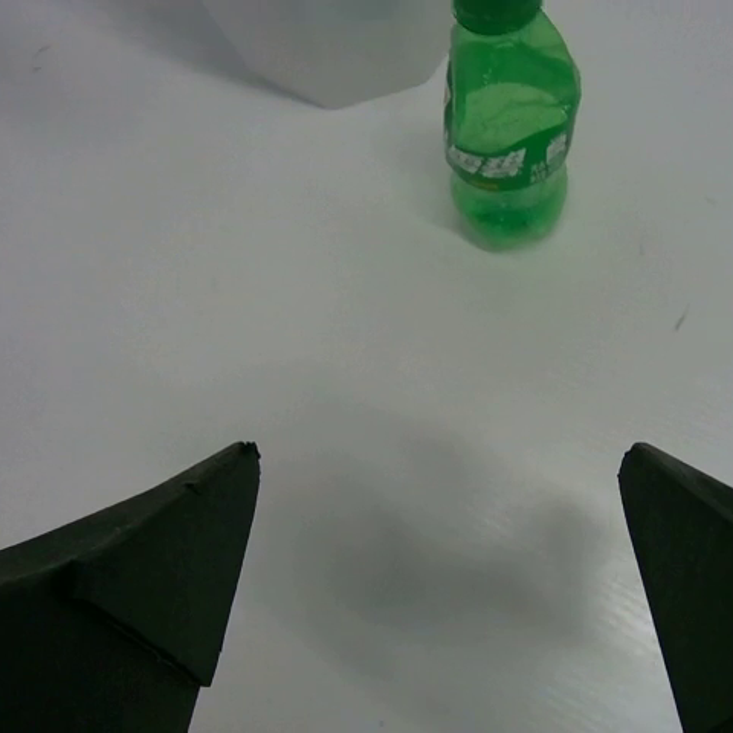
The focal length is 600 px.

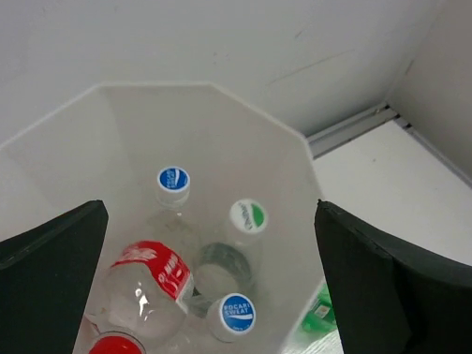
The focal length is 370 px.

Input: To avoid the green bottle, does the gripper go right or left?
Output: left
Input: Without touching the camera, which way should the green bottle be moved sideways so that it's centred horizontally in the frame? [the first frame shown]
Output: left
